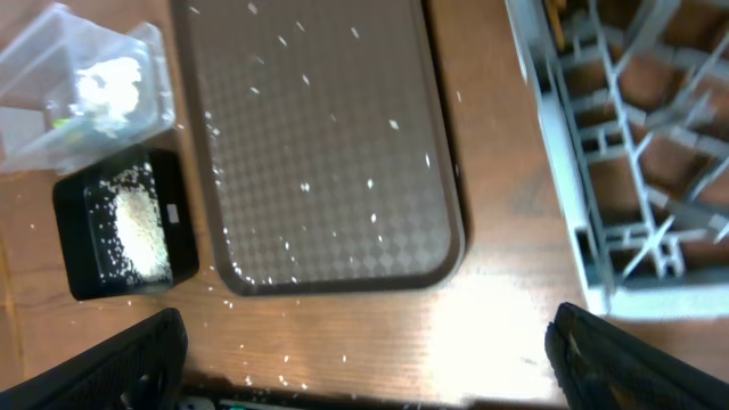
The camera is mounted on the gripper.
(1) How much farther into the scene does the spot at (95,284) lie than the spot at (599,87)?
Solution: approx. 344 mm
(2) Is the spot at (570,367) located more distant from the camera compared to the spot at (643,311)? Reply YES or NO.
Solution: NO
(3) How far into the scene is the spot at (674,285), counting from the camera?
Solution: approx. 233 mm
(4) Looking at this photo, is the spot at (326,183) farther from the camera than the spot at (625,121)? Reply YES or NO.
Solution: YES
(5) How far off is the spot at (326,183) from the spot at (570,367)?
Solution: approx. 295 mm
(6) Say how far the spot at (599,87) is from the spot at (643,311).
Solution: approx. 151 mm
